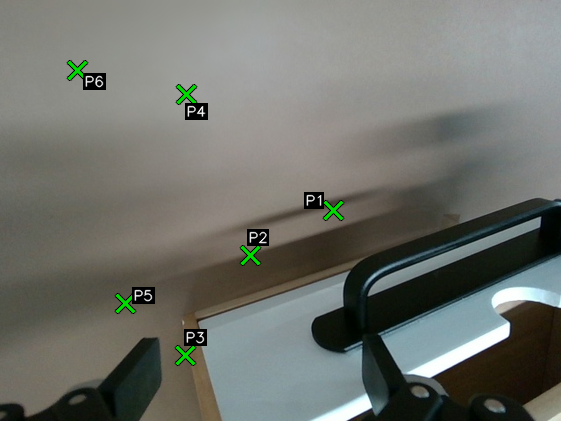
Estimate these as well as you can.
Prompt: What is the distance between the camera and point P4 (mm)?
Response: 255

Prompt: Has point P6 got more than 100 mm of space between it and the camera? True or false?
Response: true

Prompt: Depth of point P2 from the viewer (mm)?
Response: 320

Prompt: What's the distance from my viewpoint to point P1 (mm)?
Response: 342

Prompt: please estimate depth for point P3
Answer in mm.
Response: 323

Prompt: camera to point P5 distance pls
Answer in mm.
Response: 286

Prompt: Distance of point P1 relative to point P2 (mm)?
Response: 94

